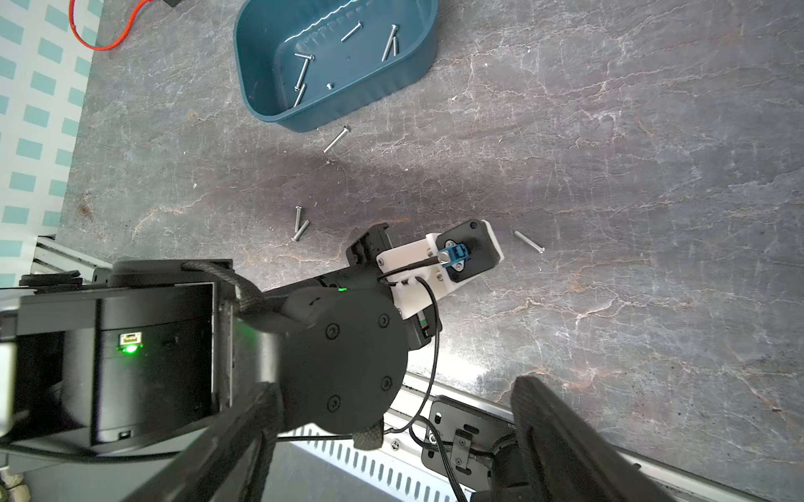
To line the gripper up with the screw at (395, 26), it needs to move 0.5 centimeters left.
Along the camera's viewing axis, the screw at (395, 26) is 34.8 centimeters out.
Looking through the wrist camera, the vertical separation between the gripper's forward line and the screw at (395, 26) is 15.6 centimeters up.
